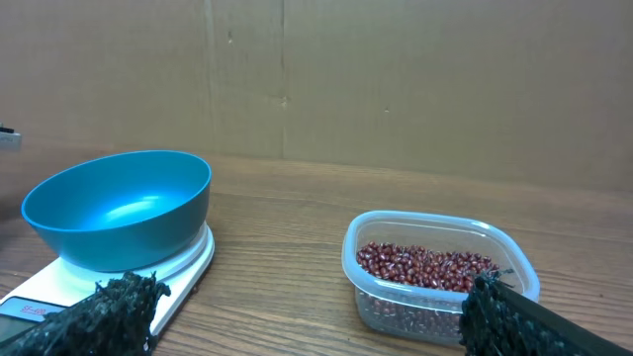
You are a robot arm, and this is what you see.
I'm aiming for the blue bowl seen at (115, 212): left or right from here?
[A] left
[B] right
[A] left
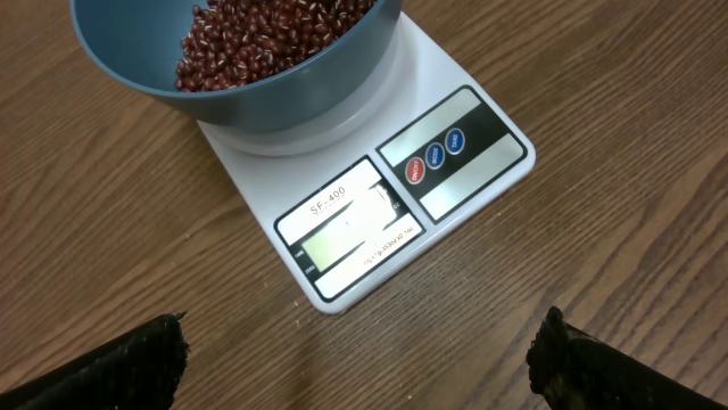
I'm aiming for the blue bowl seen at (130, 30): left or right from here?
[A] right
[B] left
[B] left
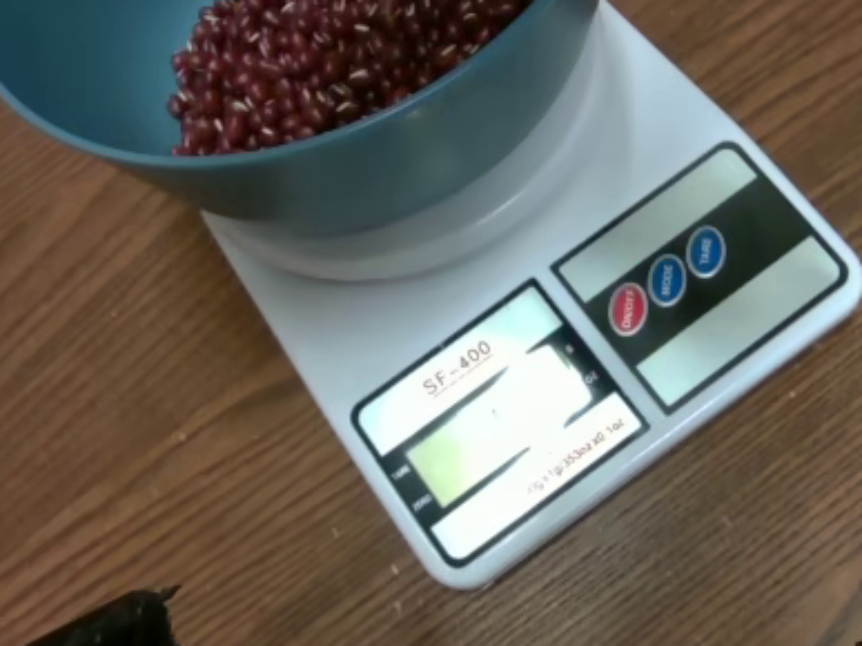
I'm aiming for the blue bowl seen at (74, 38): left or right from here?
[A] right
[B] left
[B] left
